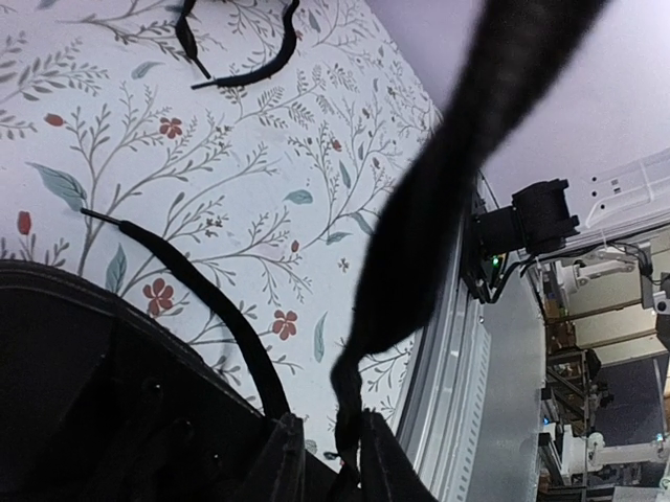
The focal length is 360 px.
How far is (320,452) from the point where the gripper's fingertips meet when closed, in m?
0.11

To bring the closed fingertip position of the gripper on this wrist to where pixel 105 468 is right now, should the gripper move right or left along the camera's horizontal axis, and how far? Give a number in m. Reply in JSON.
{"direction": "left", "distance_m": 0.061}

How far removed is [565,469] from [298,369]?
95.8cm

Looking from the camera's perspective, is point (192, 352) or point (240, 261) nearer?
point (192, 352)

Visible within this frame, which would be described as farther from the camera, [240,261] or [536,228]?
[536,228]

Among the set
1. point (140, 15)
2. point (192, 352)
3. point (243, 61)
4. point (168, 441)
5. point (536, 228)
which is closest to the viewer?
point (168, 441)

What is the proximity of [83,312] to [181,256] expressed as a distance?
0.07 m

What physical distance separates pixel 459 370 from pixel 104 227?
1.121 feet

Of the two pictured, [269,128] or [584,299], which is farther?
[584,299]

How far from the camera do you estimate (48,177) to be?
0.11m

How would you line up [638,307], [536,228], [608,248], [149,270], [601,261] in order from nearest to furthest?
[149,270] → [536,228] → [608,248] → [601,261] → [638,307]

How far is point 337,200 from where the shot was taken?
0.850 ft

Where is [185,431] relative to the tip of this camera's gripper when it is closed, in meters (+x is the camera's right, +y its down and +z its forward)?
(-0.047, 0.008, 0.004)

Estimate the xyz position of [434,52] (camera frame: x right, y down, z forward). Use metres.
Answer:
(0.167, -0.312, 0.503)

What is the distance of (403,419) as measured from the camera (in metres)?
0.25

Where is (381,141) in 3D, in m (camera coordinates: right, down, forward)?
(0.049, -0.103, 0.341)

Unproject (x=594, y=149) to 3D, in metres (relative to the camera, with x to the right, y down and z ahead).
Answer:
(0.480, -0.177, 0.516)

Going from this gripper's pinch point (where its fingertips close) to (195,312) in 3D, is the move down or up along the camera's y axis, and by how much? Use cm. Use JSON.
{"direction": "up", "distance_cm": 2.1}

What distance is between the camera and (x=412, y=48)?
50.7 cm

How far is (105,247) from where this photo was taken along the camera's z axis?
0.421 feet

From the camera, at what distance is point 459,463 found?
11.68 inches

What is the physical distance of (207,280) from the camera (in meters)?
0.16

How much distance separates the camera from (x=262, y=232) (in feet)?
0.65

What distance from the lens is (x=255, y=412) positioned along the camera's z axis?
130mm

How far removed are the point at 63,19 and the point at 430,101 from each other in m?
0.51

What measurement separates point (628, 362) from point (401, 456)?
3.82 m

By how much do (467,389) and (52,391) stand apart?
14.67 inches
